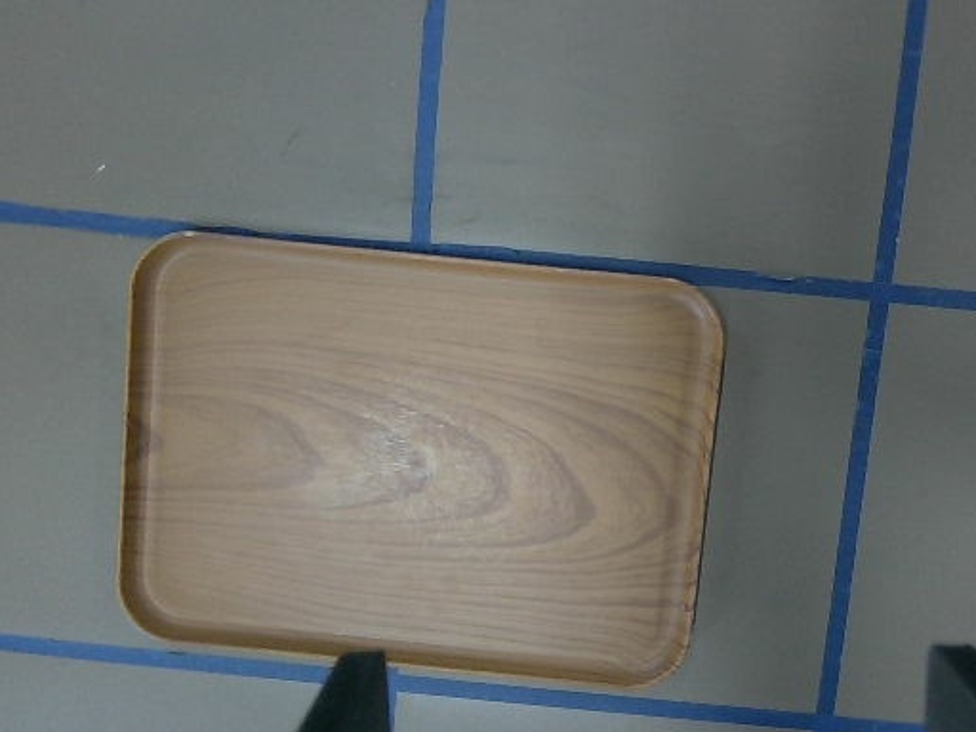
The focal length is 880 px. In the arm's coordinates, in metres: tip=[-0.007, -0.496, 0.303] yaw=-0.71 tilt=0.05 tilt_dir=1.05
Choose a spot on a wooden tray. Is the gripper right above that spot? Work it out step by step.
Wooden tray: pixel (431, 460)
Where the gripper would land: (617, 425)
Error right in the image: about -0.100 m
Error up in the image: about -0.017 m
Image right, in the arm's axes = (cos(yaw), sin(yaw)) = (cos(-0.71), sin(-0.71)) = (0.758, -0.652)
Image up, in the arm's axes = (-sin(yaw), cos(yaw)) = (0.652, 0.758)
Move = error right * image right + error up * image up = -0.100 * (0.758, -0.652) + (-0.017) * (0.652, 0.758) = (-0.087, 0.052) m
Target = tip + move = (-0.007, -0.496) + (-0.087, 0.052) = (-0.094, -0.444) m
Length of the move = sqrt((-0.087)^2 + 0.052^2) = 0.101 m
Lined up (within 0.02 m)? 0.101 >= 0.02, so no
